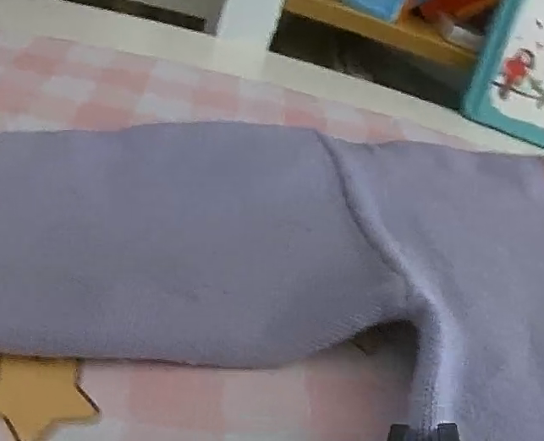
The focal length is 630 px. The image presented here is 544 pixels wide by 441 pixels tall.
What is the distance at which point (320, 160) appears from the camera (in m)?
0.277

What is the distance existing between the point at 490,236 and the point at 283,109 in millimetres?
144

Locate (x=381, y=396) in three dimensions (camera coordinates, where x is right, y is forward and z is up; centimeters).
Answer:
(3.2, 18.3, -5.3)

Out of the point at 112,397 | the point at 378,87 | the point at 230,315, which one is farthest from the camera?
the point at 378,87

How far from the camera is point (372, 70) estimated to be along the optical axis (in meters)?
0.486

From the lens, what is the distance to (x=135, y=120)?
29.7 cm

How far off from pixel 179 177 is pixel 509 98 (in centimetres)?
30.2

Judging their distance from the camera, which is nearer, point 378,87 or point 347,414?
point 347,414

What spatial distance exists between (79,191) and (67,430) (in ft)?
0.313

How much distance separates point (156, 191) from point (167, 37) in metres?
0.214

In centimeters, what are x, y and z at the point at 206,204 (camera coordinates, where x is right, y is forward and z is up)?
(-2.4, 23.3, 0.6)

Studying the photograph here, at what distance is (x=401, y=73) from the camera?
1.602ft

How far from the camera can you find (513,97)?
44.4 centimetres

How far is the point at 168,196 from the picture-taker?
0.759 feet

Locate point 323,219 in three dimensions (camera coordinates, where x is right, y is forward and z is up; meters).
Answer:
(0.020, 0.243, 0.000)

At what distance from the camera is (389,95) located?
0.438m

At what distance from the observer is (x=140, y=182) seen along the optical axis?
233 millimetres

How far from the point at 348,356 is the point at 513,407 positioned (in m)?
0.054

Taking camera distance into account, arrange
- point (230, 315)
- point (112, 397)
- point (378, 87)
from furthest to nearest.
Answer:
point (378, 87), point (230, 315), point (112, 397)

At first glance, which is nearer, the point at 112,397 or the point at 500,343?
the point at 112,397

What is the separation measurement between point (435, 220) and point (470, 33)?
0.847ft

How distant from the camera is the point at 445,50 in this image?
458mm
